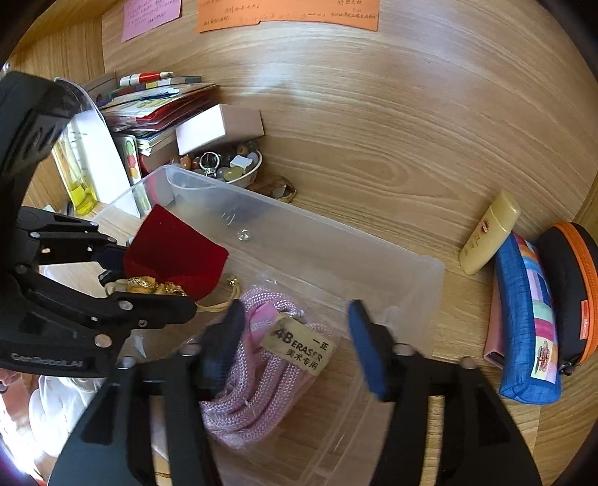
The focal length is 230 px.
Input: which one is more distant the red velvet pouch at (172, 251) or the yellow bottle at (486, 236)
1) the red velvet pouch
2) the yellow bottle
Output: 2
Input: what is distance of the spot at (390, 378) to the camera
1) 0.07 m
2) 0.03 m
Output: 1
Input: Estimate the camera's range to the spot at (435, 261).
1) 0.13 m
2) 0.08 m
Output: 1
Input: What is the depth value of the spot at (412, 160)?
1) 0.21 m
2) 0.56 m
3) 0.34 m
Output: 1
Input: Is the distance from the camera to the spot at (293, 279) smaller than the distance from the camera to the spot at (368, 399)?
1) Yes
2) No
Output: 2
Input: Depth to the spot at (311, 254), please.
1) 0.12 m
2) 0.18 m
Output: 2
